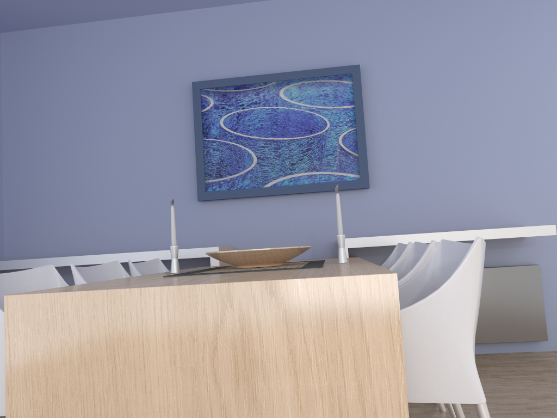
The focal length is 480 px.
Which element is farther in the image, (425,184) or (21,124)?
(21,124)

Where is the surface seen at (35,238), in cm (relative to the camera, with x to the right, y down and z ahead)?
(-189, 23, 375)

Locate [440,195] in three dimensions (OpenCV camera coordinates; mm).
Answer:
(1149, -95, 3424)

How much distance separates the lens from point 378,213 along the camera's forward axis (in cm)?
346

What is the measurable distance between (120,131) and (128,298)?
9.15 ft

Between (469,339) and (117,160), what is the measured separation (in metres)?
3.09

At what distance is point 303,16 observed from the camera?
364 cm

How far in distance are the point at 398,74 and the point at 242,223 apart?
1585 mm

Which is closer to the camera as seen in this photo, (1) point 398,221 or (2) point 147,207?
(1) point 398,221

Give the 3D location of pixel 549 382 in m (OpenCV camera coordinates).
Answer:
(1.45, 0.93, 2.58)

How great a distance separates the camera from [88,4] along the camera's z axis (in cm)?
358

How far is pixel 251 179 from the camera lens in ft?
11.6

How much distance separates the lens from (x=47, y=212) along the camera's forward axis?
3.76m

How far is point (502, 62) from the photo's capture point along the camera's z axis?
3447 mm

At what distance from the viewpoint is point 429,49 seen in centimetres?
351

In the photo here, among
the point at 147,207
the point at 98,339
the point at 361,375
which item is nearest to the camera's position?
the point at 361,375

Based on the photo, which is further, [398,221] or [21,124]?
[21,124]

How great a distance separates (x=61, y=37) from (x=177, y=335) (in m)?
3.49

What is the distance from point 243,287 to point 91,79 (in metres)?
3.20

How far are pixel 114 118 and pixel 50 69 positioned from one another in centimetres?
69

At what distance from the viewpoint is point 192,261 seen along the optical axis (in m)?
3.59

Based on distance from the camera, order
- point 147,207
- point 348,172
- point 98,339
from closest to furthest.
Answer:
point 98,339 → point 348,172 → point 147,207

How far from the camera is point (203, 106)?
361 cm
